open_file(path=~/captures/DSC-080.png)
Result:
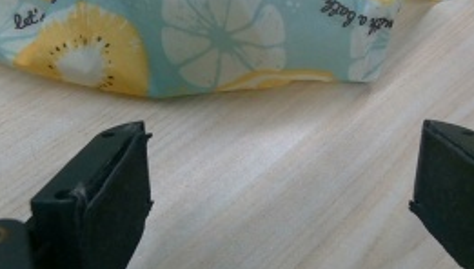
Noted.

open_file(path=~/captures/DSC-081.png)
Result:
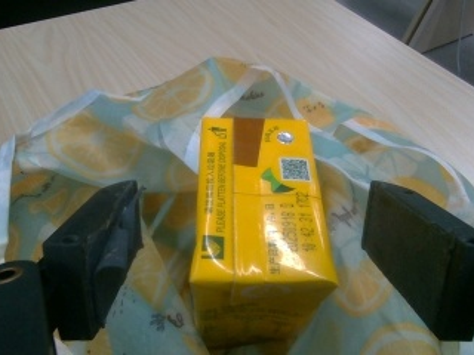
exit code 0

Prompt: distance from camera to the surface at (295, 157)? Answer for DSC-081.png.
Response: Approx. 12.4cm.

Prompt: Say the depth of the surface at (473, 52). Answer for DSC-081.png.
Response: Approx. 160.6cm.

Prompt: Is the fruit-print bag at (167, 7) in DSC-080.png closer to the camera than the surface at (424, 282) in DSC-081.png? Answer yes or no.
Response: No.

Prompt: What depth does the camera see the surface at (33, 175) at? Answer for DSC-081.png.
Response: Approx. 15.9cm.

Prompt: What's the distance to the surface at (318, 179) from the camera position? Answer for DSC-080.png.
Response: Approx. 13.4cm.

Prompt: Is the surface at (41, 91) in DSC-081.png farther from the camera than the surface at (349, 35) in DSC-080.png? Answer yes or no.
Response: Yes.

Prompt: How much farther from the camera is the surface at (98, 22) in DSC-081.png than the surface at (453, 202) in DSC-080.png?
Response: 26.6cm.

